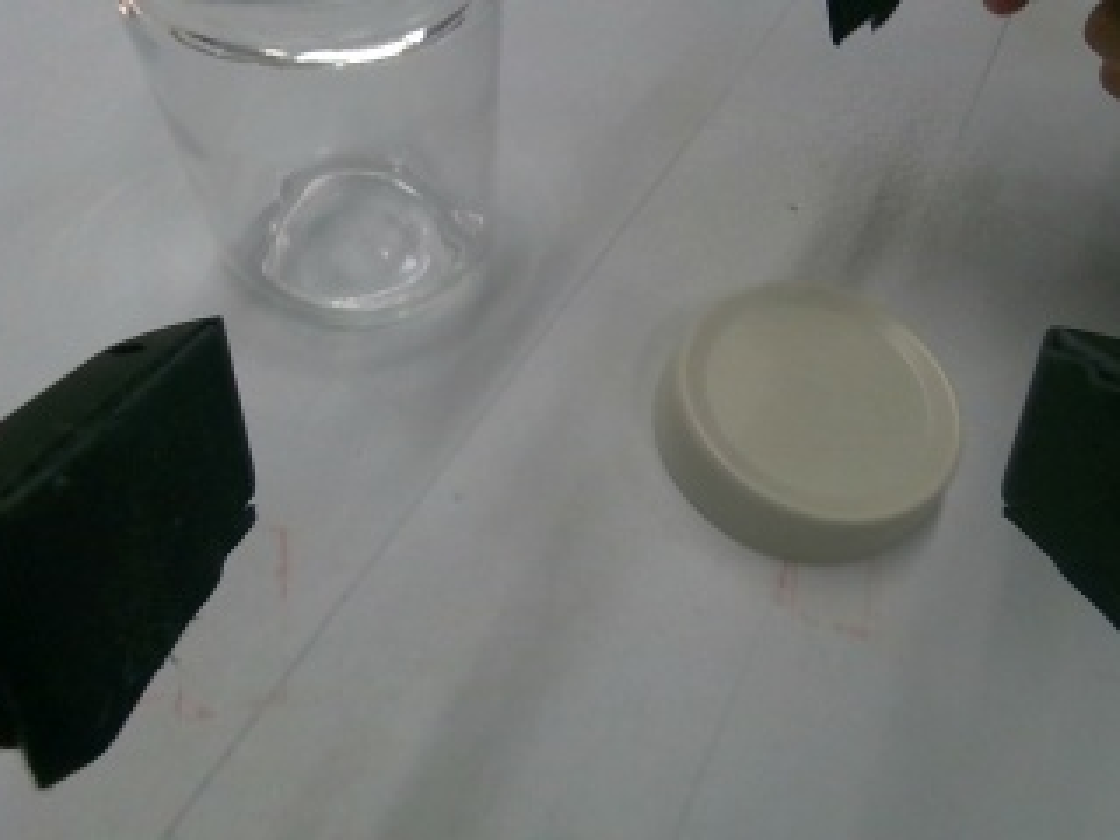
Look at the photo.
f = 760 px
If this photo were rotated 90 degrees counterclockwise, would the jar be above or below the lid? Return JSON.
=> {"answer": "below"}
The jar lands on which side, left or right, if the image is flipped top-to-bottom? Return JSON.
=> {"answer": "left"}
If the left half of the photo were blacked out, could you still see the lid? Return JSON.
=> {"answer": "yes"}
